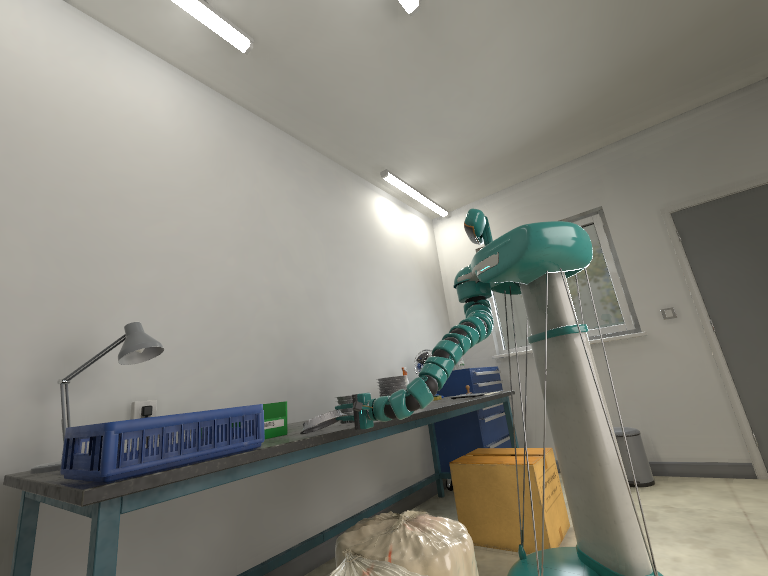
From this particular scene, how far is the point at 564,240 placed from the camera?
1.23 m

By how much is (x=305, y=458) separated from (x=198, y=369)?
0.88 m

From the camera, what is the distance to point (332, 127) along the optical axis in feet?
8.79

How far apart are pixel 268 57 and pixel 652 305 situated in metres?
3.34

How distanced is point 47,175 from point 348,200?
6.455 ft

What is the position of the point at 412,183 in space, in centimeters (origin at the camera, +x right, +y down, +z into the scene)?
(28.2, -103.6, 354.5)

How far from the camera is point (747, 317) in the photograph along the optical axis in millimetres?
2587

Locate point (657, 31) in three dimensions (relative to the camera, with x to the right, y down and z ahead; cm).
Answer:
(169.5, -159.0, 221.7)

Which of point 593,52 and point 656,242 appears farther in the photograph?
point 656,242

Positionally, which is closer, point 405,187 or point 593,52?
point 593,52

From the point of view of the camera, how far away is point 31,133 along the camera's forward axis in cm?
145.2

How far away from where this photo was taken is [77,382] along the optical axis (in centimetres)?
136.5

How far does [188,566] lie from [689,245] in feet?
12.55

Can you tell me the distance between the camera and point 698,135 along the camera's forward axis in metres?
2.91

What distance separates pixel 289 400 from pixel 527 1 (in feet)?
8.49

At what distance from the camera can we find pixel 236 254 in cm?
206.5

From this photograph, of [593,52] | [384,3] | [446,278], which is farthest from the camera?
[446,278]

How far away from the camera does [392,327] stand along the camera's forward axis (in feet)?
10.21

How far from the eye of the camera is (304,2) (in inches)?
71.38

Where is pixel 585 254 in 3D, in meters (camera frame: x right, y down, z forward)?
(0.732, -0.122, 1.300)

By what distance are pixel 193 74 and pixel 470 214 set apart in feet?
6.22

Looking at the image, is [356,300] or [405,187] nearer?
[356,300]

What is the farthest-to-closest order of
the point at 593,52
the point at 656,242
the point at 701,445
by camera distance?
the point at 656,242 → the point at 701,445 → the point at 593,52
